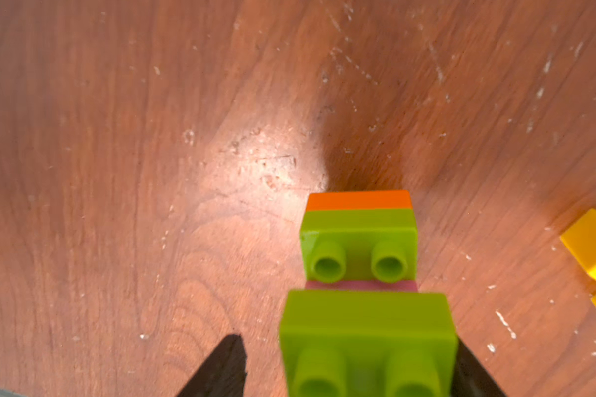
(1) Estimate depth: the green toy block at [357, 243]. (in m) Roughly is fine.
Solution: 0.10 metres
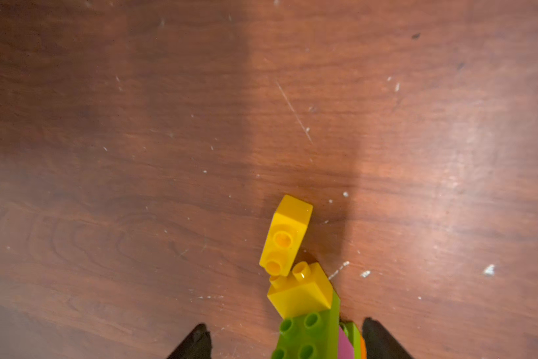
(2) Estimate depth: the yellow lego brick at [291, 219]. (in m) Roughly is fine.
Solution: 0.10 metres
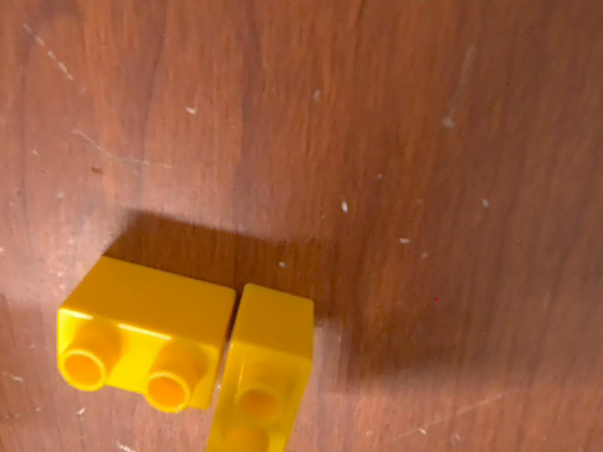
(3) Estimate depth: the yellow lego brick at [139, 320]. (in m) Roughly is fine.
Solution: 0.08 metres
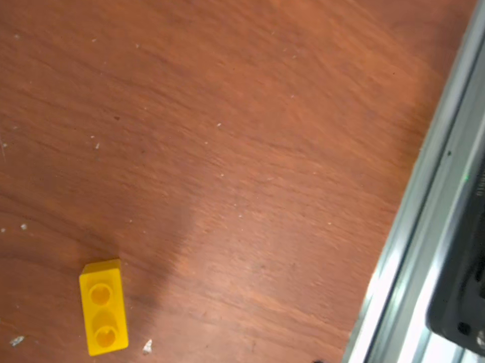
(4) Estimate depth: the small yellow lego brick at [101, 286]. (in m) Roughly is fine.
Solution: 0.14 metres
